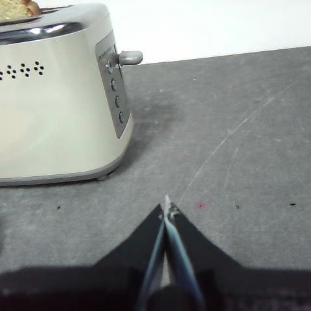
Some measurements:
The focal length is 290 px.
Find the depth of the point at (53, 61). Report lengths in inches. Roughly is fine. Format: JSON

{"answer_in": 11}

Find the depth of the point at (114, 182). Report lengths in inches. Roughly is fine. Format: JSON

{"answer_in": 14}

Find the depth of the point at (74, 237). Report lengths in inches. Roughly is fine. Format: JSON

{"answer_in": 11}

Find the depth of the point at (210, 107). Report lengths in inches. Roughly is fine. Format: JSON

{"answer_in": 19}

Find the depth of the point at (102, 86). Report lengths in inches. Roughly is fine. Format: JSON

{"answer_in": 12}

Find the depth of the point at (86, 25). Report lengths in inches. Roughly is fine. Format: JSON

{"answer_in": 11}

